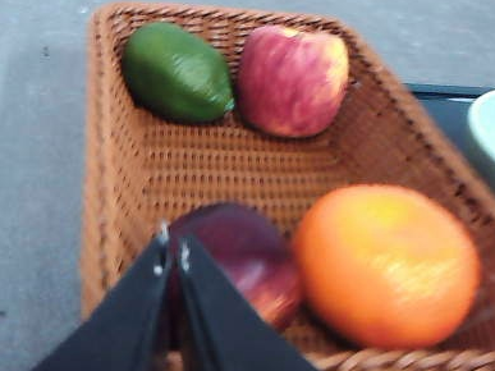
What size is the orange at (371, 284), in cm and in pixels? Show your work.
True span ≈ 7.3 cm
Endpoints: (340, 332), (429, 199)
Span in pixels = √((429 - 340)² + (332 - 199)²) = 160 px
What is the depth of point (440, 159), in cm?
31.1
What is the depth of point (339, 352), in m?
0.258
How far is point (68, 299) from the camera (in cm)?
28.0
